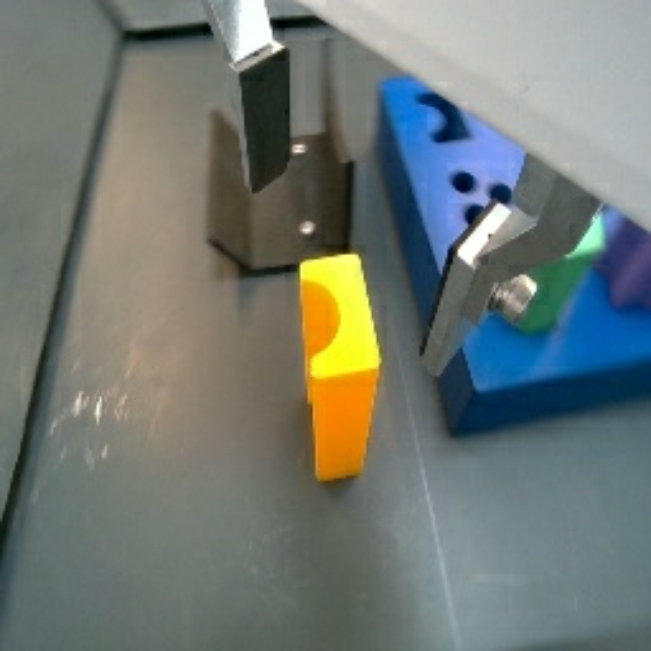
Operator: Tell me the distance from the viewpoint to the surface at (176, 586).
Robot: about 9 in
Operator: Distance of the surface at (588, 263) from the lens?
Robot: about 8 in
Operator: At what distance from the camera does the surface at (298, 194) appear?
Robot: about 14 in
